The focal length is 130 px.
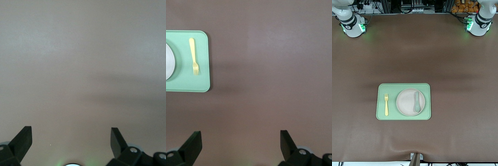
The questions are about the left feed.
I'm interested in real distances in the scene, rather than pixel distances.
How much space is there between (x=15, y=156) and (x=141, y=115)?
640mm

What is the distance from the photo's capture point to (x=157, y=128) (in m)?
0.66

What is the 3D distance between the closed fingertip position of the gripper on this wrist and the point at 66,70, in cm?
46.2

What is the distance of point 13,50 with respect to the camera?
0.59m

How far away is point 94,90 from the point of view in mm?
624

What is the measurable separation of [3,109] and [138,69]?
0.66 metres

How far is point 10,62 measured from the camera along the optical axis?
1.951 ft

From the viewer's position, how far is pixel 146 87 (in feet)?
2.05

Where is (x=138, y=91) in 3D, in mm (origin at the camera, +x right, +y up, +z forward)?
(260, -41, 628)

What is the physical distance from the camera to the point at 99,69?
0.61 meters

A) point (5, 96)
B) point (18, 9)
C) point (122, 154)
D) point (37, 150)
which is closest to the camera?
point (122, 154)

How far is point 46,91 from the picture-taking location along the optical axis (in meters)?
0.62

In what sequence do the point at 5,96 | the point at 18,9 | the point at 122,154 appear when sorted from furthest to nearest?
the point at 5,96
the point at 18,9
the point at 122,154

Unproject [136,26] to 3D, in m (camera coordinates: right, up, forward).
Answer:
(0.229, 0.241, 0.576)

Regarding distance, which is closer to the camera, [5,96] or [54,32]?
[54,32]

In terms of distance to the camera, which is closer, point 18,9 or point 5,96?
point 18,9

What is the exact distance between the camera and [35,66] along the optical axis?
599 millimetres

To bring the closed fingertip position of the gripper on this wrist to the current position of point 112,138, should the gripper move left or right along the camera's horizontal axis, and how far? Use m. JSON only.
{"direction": "right", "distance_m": 0.046}

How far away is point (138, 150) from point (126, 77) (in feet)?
1.76

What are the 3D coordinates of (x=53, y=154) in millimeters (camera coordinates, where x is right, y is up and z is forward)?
(-153, -368, 682)

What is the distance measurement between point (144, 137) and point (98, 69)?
0.41 metres

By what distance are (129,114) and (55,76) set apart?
394mm

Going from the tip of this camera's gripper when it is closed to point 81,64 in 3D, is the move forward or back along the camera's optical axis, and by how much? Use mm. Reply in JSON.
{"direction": "forward", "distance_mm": 438}

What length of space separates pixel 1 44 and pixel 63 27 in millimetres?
284

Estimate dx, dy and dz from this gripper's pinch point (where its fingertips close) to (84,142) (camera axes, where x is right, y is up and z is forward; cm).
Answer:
(2.2, -23.5, 50.8)

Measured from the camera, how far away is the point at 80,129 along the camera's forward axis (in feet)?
2.16

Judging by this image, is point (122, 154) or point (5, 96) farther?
point (5, 96)
